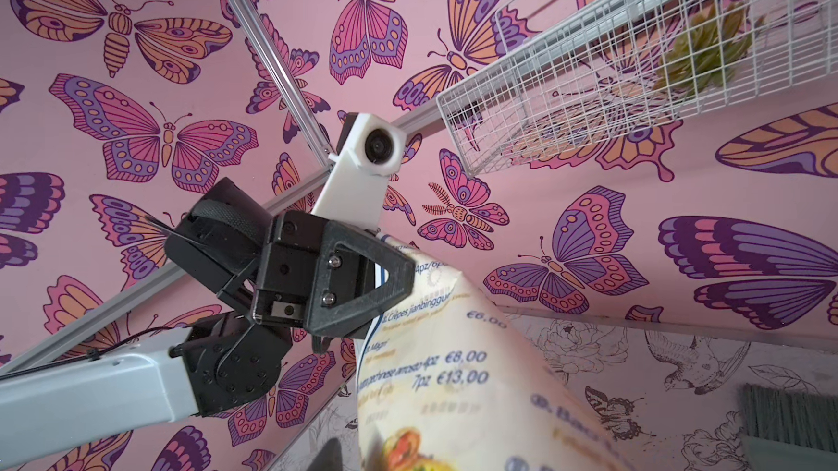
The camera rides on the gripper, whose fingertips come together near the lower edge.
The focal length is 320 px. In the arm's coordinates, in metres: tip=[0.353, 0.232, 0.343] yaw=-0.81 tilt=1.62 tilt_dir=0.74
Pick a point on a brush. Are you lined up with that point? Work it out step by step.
Brush: at (790, 455)
Spot straight below the gripper: (423, 456)
Offset right in the image ≈ 0.224 m
Offset up in the image ≈ 0.150 m
Image right, in the arm's axes = (cos(yaw), sin(yaw)) = (cos(-0.81), sin(-0.81)) = (0.689, -0.724)
Image up, in the arm's axes = (-sin(yaw), cos(yaw)) = (0.724, 0.689)
Move = offset right × image right + offset up × image up = 0.224 × (0.689, -0.724) + 0.150 × (0.724, 0.689) = (0.263, -0.059) m
Target = tip + move = (0.353, 0.232) + (0.263, -0.059) = (0.616, 0.173) m
Distance to move = √(0.263² + (-0.059)²) = 0.270 m
Lined up (within 0.02 m)? 0.270 ≥ 0.02, so no
